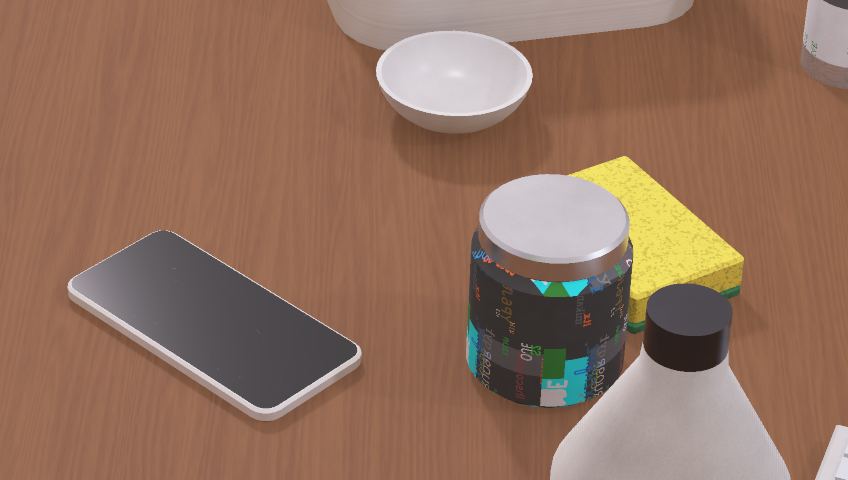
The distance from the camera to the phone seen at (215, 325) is 1.43 m.
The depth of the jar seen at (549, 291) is 1.35 m.
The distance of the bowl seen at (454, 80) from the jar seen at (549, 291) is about 0.31 m.
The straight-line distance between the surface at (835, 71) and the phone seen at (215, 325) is 0.44 m.
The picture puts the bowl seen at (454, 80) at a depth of 1.63 m.
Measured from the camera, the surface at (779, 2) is 1.72 m away.
